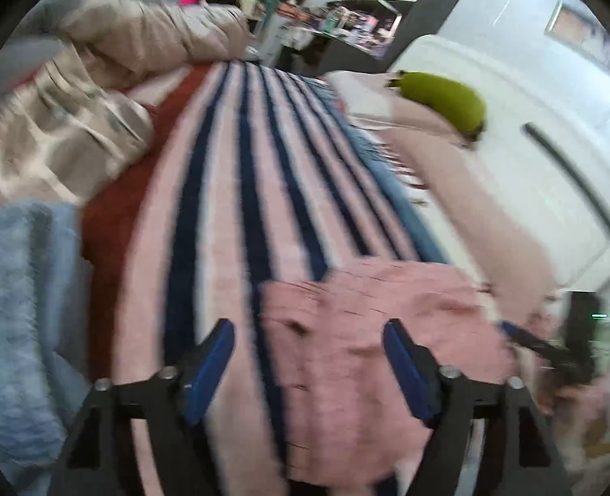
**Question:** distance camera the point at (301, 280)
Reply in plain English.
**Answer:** I'd say 23.9 cm.

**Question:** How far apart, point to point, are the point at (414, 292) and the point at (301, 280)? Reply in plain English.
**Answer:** Best guess: 10.9 cm.

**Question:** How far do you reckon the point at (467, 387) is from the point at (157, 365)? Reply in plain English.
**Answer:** It comes to 17.6 cm.

